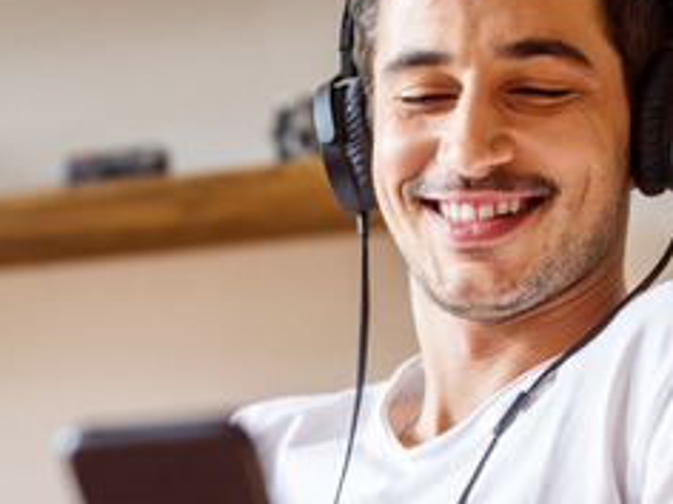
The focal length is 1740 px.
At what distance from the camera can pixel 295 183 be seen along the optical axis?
7.03 feet

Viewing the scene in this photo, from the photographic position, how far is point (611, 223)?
1263 millimetres

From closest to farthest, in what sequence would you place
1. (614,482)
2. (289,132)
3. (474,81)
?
(614,482), (474,81), (289,132)

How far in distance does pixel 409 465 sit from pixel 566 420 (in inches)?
5.9

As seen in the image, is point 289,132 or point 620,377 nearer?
point 620,377

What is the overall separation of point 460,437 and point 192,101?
141 centimetres

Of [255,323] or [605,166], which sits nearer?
[605,166]

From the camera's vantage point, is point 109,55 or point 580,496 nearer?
point 580,496

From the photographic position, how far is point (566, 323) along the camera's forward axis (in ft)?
4.14

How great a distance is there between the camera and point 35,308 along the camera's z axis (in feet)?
8.11

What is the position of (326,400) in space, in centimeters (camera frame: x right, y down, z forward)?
(-1, 11, 135)

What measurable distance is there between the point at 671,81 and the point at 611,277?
0.14m

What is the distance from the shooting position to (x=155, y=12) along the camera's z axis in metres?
2.52

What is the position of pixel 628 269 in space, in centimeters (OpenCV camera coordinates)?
(34, 2, 207)

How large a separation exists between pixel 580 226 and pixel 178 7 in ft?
4.49

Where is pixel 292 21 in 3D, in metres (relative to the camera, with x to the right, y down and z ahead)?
(-0.06, -0.32, 2.47)

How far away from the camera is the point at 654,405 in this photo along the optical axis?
0.98 meters

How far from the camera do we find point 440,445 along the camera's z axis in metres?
1.15

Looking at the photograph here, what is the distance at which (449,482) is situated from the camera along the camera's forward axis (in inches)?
43.7

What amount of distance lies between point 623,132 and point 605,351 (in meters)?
0.26

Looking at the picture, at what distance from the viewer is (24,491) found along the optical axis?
2423mm

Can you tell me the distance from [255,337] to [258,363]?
0.12 ft

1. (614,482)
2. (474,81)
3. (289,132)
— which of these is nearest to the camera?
(614,482)
